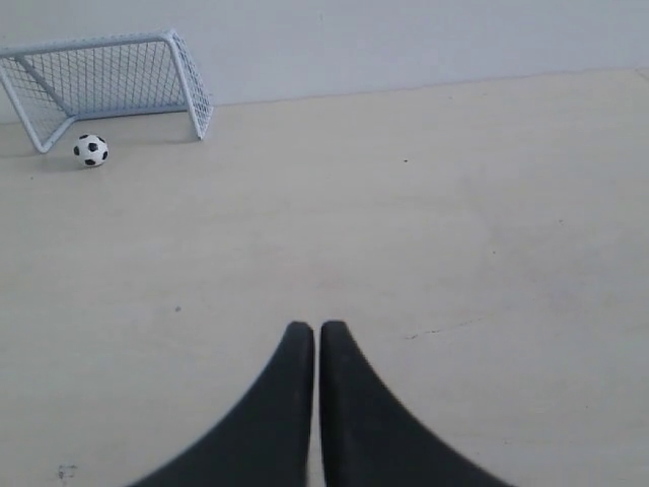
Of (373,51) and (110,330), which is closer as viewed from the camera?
(110,330)

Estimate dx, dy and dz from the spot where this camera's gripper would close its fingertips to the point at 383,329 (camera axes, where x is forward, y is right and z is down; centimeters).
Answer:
(23.2, 4.4, 4.3)

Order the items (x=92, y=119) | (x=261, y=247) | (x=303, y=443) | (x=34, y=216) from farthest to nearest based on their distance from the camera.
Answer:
1. (x=92, y=119)
2. (x=34, y=216)
3. (x=261, y=247)
4. (x=303, y=443)

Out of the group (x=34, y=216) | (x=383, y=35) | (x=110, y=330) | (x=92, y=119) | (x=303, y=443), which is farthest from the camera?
(x=92, y=119)

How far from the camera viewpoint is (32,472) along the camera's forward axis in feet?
0.976

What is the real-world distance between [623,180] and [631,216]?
0.054 m

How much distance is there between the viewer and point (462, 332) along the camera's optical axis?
1.127ft

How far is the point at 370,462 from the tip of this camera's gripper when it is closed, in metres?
0.057

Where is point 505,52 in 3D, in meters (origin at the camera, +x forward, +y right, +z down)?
(0.607, 0.220, -0.205)

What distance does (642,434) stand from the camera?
279 mm

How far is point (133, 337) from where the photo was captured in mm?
369

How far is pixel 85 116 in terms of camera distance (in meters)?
0.657

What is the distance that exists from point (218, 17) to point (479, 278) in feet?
1.380

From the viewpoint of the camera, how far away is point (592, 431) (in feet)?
0.930

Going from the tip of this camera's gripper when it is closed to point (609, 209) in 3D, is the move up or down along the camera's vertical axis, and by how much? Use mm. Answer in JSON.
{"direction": "up", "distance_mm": 43}

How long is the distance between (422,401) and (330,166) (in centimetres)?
27.6

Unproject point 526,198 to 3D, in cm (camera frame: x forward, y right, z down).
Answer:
(44.8, 18.2, -2.1)

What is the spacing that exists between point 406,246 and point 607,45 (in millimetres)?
400

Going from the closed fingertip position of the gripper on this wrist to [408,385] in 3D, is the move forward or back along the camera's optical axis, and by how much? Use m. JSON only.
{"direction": "forward", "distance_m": 0.197}

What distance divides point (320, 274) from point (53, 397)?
8.01 inches

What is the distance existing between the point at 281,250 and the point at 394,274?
0.100 meters

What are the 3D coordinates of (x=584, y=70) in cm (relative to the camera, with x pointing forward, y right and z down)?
(62.3, 32.3, -18.8)

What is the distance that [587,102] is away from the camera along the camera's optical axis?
0.568 m

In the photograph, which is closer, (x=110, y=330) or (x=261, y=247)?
(x=110, y=330)

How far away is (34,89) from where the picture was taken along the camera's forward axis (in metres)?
0.606

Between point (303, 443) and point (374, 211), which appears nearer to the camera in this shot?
point (303, 443)

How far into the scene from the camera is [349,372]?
0.090 m
